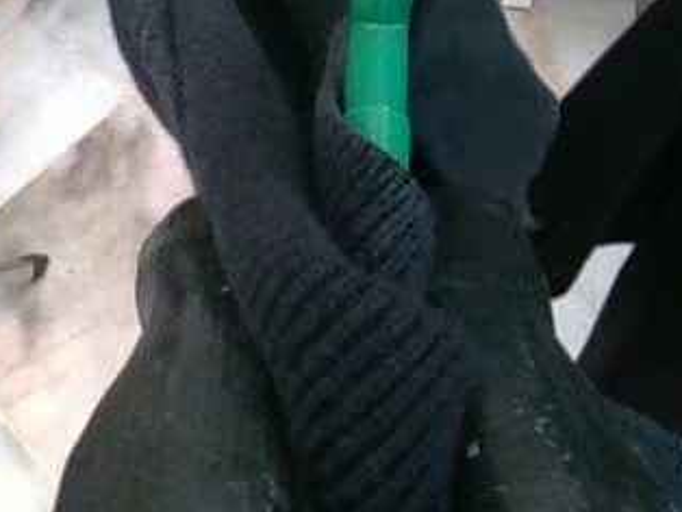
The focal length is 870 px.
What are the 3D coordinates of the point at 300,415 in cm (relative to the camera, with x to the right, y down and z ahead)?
(-0.3, 1.1, 5.9)

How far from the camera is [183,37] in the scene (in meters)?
0.094

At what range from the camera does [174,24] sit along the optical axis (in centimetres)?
9.6

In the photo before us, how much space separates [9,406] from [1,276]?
0.427ft

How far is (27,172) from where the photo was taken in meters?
0.990

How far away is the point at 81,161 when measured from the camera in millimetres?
998

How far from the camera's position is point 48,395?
2.814 feet

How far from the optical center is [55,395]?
85.8 cm

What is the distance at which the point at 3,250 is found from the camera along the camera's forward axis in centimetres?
94.0

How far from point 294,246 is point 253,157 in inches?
0.58

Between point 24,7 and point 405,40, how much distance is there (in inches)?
45.22

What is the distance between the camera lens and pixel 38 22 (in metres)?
1.104

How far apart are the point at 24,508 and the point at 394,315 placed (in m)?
0.834

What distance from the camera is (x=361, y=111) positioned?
3.42 inches

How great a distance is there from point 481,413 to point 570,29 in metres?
1.114

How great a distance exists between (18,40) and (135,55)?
1.092m

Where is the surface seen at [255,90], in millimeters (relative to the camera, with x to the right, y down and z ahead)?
(-9, -16, 86)

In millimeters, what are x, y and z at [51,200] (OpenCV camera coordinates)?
(-332, -62, 970)
